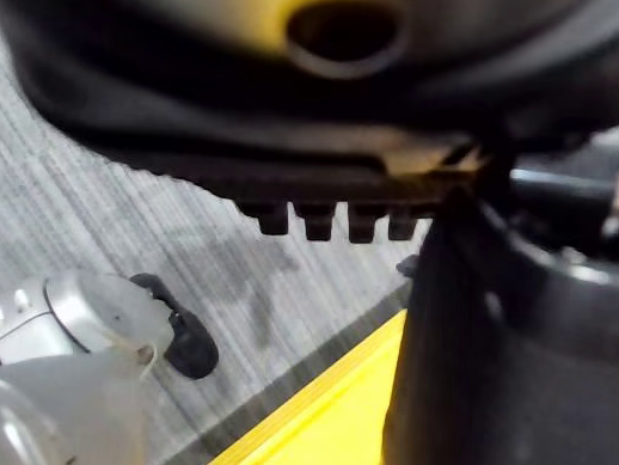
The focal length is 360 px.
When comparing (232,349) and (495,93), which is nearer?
(495,93)

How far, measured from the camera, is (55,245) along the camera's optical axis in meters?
0.56

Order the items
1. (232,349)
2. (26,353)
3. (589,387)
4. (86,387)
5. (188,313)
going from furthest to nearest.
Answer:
1. (232,349)
2. (188,313)
3. (26,353)
4. (86,387)
5. (589,387)

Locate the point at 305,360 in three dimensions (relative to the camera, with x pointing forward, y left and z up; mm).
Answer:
(700, 8, -254)

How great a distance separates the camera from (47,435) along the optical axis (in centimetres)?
13.9

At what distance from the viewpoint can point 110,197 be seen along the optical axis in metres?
0.57

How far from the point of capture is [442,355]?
5.7 centimetres

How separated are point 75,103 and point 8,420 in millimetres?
133

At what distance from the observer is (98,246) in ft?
1.87

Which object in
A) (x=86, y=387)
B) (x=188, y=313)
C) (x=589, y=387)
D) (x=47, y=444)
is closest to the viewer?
(x=589, y=387)

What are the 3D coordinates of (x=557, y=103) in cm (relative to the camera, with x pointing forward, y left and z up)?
(4.5, -3.2, 1.7)

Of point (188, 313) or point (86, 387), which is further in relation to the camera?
point (188, 313)

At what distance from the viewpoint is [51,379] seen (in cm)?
17.0

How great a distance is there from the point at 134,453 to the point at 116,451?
1.8 centimetres

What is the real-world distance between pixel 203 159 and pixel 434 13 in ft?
0.13

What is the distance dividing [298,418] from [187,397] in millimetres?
260

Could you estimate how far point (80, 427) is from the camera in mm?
156

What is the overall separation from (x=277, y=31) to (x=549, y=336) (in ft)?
0.17

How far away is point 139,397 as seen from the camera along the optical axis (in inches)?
8.34

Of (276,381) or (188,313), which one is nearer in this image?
(188,313)

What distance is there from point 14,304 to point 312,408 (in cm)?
33.9

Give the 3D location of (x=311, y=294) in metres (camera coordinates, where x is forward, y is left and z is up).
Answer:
(0.696, -0.004, -0.122)

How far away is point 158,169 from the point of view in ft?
0.21
